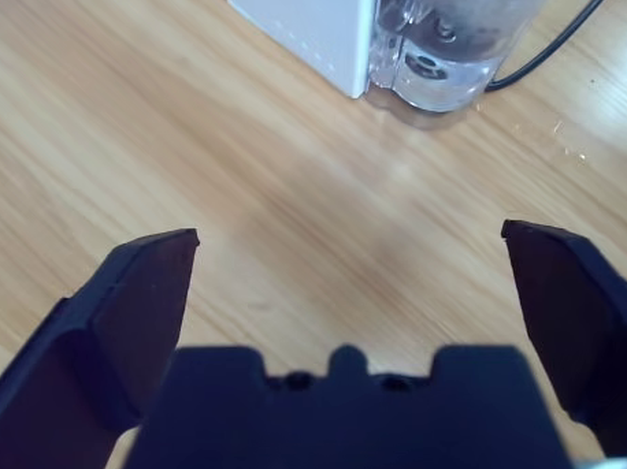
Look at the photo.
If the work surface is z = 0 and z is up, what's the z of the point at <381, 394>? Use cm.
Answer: 21.4cm
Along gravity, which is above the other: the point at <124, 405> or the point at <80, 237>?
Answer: the point at <124, 405>
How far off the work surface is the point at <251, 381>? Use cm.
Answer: 21.1cm
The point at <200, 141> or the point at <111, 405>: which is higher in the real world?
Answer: the point at <111, 405>
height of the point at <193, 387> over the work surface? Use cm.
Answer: 21.1cm
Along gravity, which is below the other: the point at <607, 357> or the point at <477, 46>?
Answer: the point at <477, 46>
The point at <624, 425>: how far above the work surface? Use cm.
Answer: 18.7cm
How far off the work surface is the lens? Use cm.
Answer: 26.7cm
